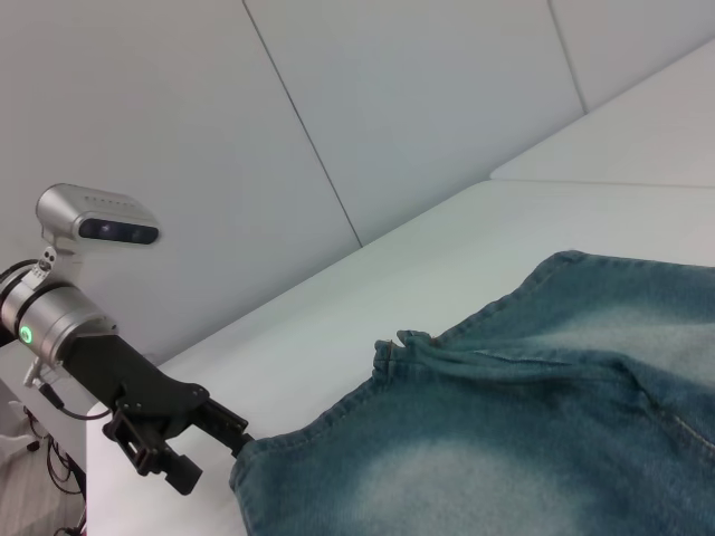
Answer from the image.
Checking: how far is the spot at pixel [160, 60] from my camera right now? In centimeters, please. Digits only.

79.4

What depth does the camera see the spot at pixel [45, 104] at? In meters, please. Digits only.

0.755

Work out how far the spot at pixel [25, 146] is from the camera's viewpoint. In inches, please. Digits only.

29.7

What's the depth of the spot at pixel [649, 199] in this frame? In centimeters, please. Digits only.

63.4

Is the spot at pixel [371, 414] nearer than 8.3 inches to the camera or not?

no

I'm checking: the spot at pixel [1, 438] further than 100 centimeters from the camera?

yes

